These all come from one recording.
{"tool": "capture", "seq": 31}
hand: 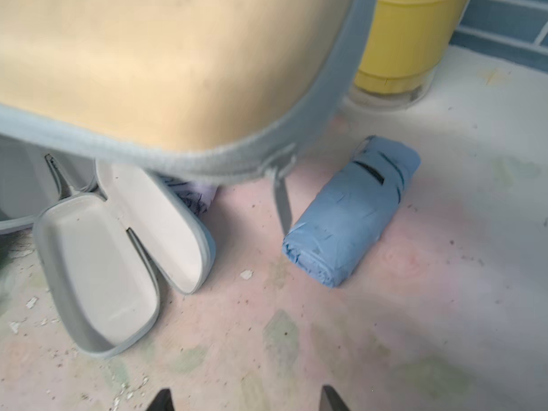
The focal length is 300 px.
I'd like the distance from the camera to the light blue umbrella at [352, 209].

277mm

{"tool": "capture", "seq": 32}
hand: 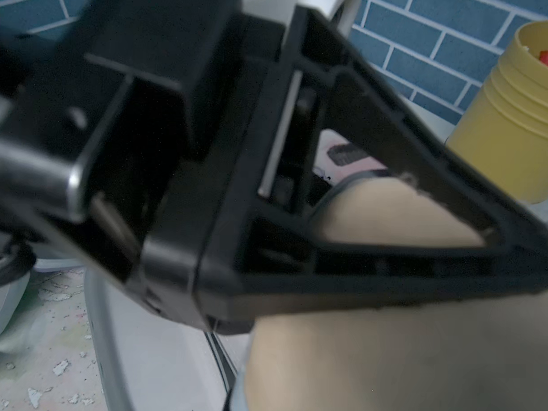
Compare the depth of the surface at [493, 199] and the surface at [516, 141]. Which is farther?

the surface at [516, 141]

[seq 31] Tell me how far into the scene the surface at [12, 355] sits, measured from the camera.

250mm

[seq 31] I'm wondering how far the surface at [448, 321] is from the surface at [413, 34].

249mm

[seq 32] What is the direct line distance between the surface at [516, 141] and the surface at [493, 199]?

281mm

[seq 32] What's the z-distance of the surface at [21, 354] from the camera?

224mm

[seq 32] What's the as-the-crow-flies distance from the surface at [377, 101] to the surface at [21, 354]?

314mm

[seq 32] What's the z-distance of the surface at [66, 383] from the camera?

218mm

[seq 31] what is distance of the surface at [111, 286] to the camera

280mm

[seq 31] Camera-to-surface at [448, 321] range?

264mm

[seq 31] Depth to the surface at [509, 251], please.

297mm

